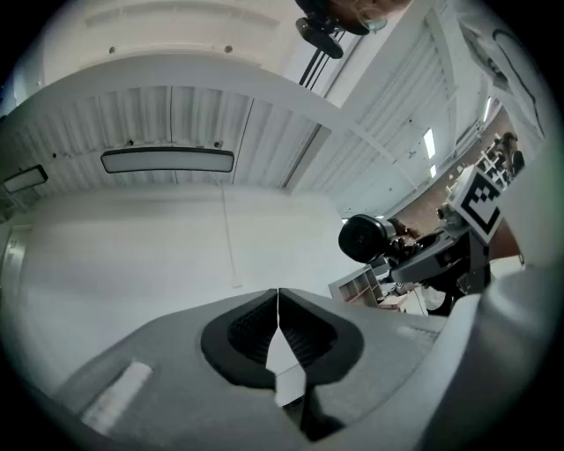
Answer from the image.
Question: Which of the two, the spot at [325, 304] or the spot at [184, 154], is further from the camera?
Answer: spot at [184, 154]

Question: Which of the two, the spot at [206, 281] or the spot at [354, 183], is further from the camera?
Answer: spot at [354, 183]

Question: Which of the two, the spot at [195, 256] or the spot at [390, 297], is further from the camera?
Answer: spot at [390, 297]

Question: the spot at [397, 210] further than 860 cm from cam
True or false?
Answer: False

